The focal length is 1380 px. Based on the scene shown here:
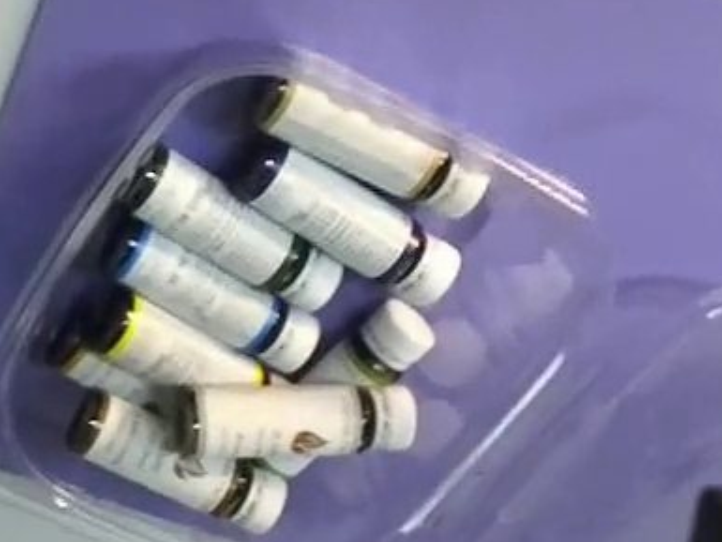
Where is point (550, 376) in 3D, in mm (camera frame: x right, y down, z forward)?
(65, 38, 513)

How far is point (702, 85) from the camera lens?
0.466 m

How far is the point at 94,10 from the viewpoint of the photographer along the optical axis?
424mm

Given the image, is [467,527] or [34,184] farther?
[467,527]

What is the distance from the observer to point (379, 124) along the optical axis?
1.418 feet

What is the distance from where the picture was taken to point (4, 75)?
1.416ft

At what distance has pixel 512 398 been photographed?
1.687 feet

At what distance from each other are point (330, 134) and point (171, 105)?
5.3 centimetres

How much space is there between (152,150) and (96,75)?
0.098 feet

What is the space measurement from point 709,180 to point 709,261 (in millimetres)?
32

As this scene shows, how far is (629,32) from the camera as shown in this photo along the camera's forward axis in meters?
0.453

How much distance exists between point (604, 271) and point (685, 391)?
0.203 ft

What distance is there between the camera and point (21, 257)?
46.5 centimetres

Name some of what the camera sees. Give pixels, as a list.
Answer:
- clear box [509, 308]

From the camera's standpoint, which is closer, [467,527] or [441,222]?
[441,222]

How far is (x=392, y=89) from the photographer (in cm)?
45.1

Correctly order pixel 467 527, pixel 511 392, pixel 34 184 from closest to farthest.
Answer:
pixel 34 184 < pixel 511 392 < pixel 467 527

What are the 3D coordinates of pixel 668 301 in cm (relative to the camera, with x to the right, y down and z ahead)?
(10.2, 1.1, 50.7)
